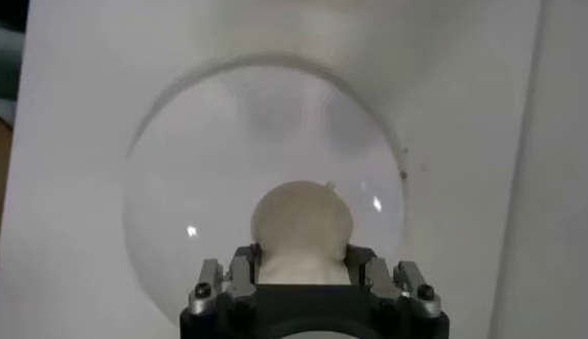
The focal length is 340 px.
The point at x=139, y=85 has a depth from the camera of 0.351 meters.
By my estimate, the point at x=276, y=154 is 0.367 meters from the camera.
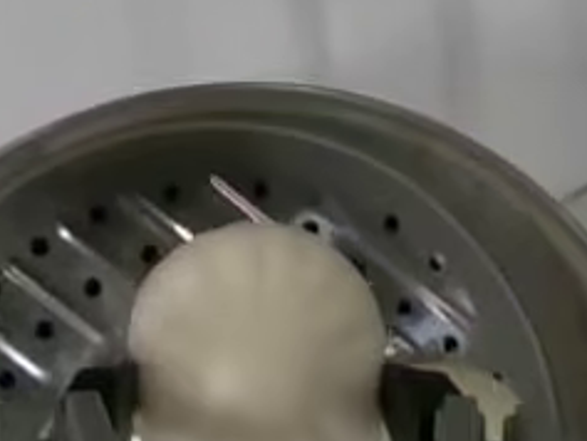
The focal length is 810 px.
The point at x=243, y=73 has a depth from the camera of 0.465 meters.
By my estimate, the point at x=449, y=214 is 0.324 meters from the camera.
